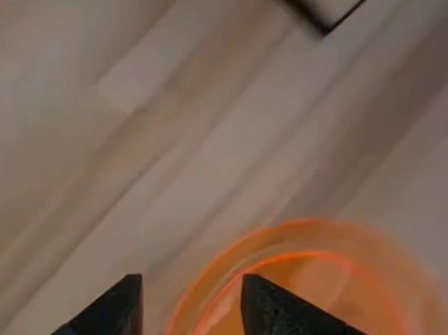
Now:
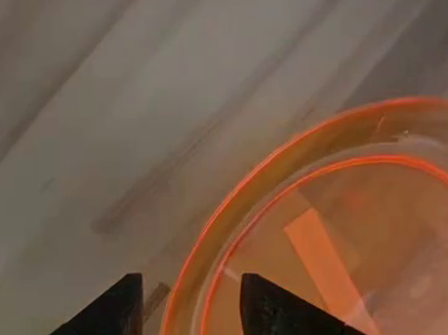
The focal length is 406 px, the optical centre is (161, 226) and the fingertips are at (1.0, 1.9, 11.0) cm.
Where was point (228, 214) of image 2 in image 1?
[203, 285]
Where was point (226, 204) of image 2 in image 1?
[202, 281]
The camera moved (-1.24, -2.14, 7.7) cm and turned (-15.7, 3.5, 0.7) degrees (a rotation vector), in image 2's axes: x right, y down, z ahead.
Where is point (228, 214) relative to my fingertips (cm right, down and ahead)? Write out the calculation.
Match in image 1: (203, 285)
Lens distortion: small
Without the rotation = (203, 285) rotated by (15.7, -3.5, -0.7) degrees = (178, 173)
Disparity in x = 178 - 228 = -50 px
Pixels from centre = 178 - 161 = 17 px
Depth = (focal length * move right - pixels from centre * move ahead) / disparity = (406 * (-1.24) - 17 * 7.7) / (-50) = (-503.44 - 130.9) / (-50) = -634.34 / (-50) = 12.7 cm
Right of the camera = (x - centre x) * depth / focal length = (228 - 161) * 12.7 / 406 = 2.1 cm
Down from the camera = (y - centre y) * depth / focal length = (214 - 226) * 12.7 / 406 = -0.4 cm
From the fingertips = (right, down, depth) - fingertips = (2.1, -0.4, 12.7) - (1.0, 1.9, 11.0) = (1.1, -2.3, 1.7) cm
Is that point where the fingertips would close? no
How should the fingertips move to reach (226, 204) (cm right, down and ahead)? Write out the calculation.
Match in image 1: (202, 281)
Lens distortion: small
Without the rotation = (202, 281) rotated by (15.7, -3.5, -0.7) degrees = (177, 169)
Disparity in x = 177 - 226 = -49 px
Pixels from centre = 177 - 161 = 16 px
Depth = (focal length * move right - pixels from centre * move ahead) / disparity = (406 * (-1.24) - 16 * 7.7) / (-49) = (-503.44 - 123.2) / (-49) = -626.64 / (-49) = 12.8 cm
Right of the camera = (x - centre x) * depth / focal length = (226 - 161) * 12.8 / 406 = 2.0 cm
Down from the camera = (y - centre y) * depth / focal length = (204 - 226) * 12.8 / 406 = -0.7 cm
From the fingertips = (right, down, depth) - fingertips = (2.0, -0.7, 12.8) - (1.0, 1.9, 11.0) = (1.0, -2.6, 1.8) cm
Is that point where the fingertips would close? no
